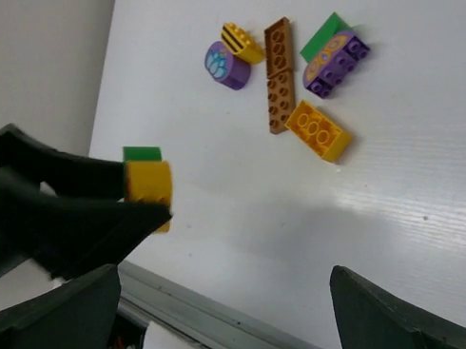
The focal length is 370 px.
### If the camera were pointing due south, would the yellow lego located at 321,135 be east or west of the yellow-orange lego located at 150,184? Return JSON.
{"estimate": "west"}

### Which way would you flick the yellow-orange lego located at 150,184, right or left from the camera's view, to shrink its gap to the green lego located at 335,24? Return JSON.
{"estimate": "right"}

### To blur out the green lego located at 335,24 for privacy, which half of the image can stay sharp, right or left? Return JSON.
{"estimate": "left"}

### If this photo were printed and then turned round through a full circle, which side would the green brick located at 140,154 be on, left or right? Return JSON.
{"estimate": "left"}

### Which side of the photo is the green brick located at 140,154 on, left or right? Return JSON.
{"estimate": "left"}

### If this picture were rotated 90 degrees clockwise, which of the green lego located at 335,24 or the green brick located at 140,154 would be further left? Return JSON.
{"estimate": "the green brick"}

